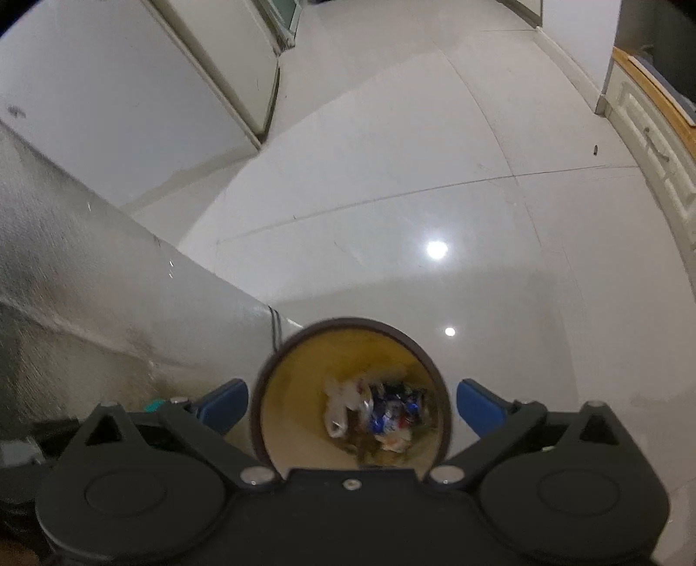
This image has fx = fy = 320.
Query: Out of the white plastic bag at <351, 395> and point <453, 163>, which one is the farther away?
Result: point <453, 163>
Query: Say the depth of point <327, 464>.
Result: 490 mm
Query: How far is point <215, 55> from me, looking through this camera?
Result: 621 mm
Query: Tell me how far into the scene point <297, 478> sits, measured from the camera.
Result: 56 mm
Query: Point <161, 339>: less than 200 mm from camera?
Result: nope
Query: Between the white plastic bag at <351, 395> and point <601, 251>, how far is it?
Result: 606 mm
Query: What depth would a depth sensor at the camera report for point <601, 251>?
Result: 550 mm
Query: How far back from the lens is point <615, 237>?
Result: 545 mm
